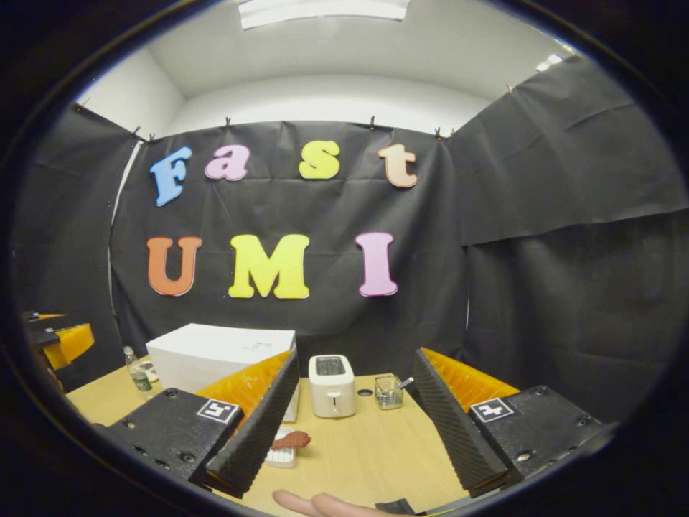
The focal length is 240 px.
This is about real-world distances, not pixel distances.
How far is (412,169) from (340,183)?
1.287ft

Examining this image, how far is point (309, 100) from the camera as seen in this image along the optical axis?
1158 millimetres

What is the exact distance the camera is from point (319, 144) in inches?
42.26

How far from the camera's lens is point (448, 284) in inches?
39.47

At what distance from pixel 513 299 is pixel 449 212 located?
0.588 meters

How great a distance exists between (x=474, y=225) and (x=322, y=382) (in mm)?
954

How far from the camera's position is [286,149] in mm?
1053

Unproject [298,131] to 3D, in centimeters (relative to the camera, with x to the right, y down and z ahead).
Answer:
(-25.6, -79.1, 107.1)

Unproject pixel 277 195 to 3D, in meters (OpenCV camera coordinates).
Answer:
(-0.317, -0.337, 1.019)

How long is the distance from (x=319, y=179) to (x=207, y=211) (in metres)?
0.575

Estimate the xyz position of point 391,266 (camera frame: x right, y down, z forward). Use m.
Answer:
(0.209, 0.041, 1.007)

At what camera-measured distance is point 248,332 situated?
732mm

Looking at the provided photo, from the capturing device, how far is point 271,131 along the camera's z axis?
104.6cm

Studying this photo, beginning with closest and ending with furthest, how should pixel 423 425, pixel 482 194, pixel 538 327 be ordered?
pixel 423 425 → pixel 538 327 → pixel 482 194

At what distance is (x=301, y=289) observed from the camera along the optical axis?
975 millimetres

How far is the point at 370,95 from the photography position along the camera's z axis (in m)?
1.227

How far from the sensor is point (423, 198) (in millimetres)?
1054

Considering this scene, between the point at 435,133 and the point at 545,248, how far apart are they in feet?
3.473

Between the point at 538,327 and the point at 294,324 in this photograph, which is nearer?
the point at 538,327

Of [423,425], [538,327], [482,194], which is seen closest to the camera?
[423,425]

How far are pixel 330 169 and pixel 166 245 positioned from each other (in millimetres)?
921

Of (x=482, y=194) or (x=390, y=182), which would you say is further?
(x=390, y=182)
